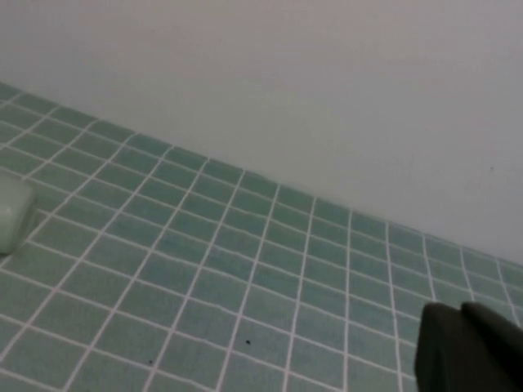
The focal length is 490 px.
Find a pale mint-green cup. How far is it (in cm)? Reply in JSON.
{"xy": [17, 195], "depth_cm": 41.4}
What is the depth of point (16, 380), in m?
0.33
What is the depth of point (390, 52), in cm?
52.9
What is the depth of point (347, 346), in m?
0.44
